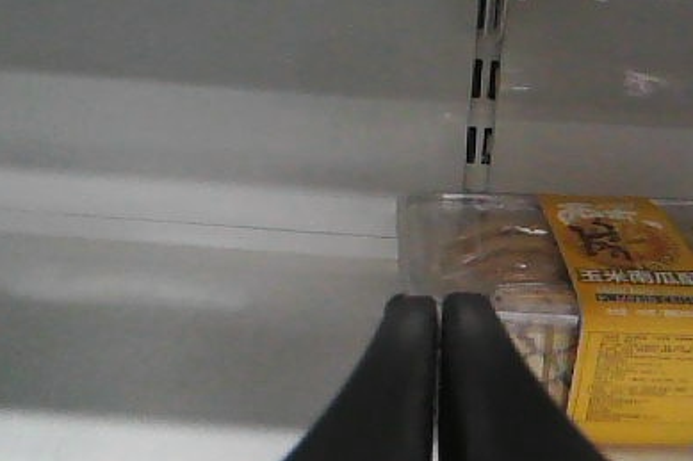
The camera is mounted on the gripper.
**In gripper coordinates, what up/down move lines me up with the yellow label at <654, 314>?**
Down 15.4 centimeters.

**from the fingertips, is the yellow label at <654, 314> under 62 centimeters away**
Yes.

